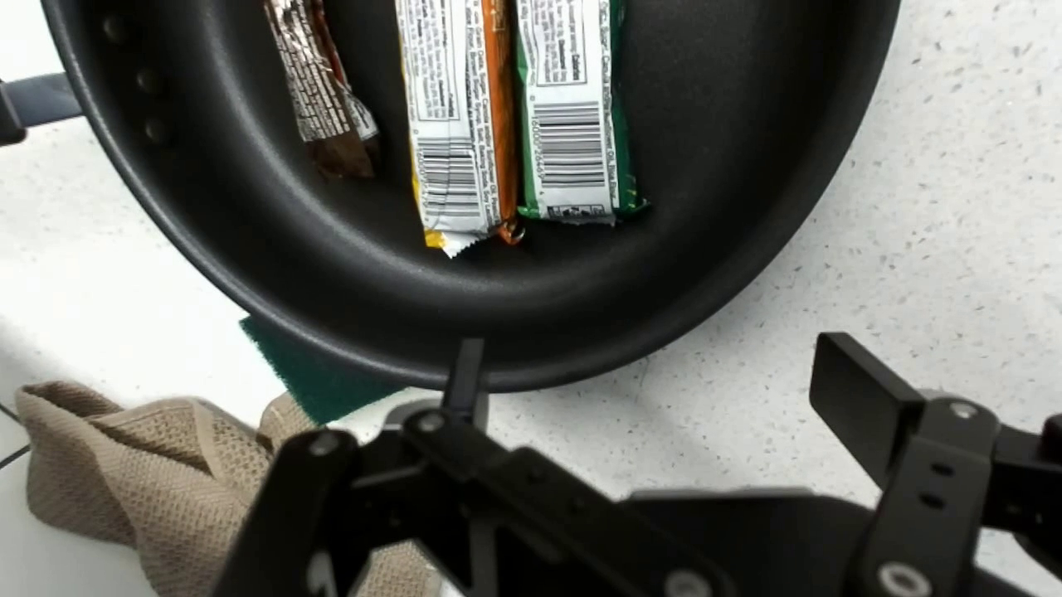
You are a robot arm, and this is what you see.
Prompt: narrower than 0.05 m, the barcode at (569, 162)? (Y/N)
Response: Y.

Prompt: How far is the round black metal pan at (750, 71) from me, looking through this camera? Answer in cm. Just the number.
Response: 21.9

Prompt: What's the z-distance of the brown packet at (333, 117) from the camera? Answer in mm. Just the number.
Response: 237

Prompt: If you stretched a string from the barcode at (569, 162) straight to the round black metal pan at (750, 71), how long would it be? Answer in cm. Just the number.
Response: 7.3

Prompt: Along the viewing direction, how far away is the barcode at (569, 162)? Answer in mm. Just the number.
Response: 225

